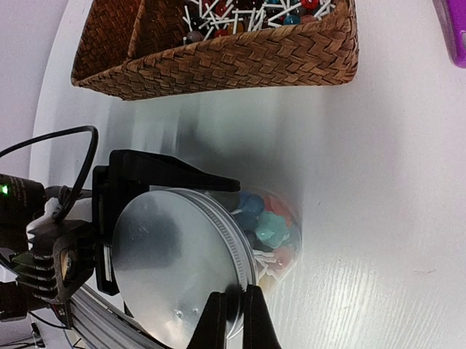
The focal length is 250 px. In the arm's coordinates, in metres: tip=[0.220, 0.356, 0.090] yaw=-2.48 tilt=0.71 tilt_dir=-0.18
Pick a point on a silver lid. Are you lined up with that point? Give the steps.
Silver lid: pixel (175, 266)
Spot straight below the gripper: (281, 257)
Offset right in the image ≈ -0.026 m
Offset up in the image ≈ 0.012 m, after correcting for the viewing angle (in raw pixels, the point is below the landing spot)
Image right, in the arm's axes = (cos(yaw), sin(yaw)) = (cos(-2.48), sin(-2.48)) = (-0.789, -0.614)
Image up, in the arm's axes = (-sin(yaw), cos(yaw)) = (0.614, -0.789)
Move = offset right × image right + offset up × image up = -0.026 × (-0.789, -0.614) + 0.012 × (0.614, -0.789) = (0.028, 0.006) m
Target = tip + move = (0.220, 0.356) + (0.028, 0.006) = (0.248, 0.362) m
Length of the move = √(0.028² + 0.006²) = 0.029 m
Lined up (within 0.02 m)? 0.029 ≥ 0.02, so no
